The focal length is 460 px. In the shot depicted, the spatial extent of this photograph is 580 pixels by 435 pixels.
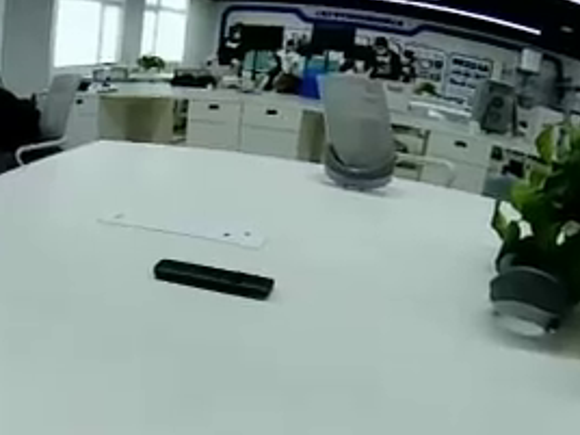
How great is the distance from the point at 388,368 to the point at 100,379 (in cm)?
27.0

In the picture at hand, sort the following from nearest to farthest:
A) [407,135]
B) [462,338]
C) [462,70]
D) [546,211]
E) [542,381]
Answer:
[542,381] < [462,338] < [546,211] < [407,135] < [462,70]

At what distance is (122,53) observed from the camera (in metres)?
5.160

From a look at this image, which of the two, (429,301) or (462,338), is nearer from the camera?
(462,338)

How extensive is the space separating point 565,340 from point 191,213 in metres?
0.612

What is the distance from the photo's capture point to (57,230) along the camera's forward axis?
0.670m

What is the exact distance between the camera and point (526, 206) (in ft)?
1.890

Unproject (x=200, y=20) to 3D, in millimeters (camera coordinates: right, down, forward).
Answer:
(-1246, -2703, 5744)

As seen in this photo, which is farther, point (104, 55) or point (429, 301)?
point (104, 55)

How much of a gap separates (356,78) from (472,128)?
123.3 cm

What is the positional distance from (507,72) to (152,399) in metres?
5.574

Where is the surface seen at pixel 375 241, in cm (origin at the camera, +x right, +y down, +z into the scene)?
(13.7, 3.7, 73.0)

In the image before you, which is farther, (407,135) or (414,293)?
(407,135)

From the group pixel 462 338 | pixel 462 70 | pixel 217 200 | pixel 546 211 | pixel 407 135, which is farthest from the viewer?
pixel 462 70

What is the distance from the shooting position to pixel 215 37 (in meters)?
5.729

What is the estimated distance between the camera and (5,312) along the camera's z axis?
17.43 inches

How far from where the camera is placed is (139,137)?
3.562 metres

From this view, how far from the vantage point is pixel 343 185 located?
1.039 meters

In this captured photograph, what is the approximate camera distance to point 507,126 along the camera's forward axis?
2861 mm

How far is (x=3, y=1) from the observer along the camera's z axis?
127.04 inches

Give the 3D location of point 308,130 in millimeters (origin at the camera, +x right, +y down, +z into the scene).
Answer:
(106, -538, 2800)

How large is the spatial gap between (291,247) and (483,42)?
5340 millimetres

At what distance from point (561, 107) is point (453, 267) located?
196.61 inches
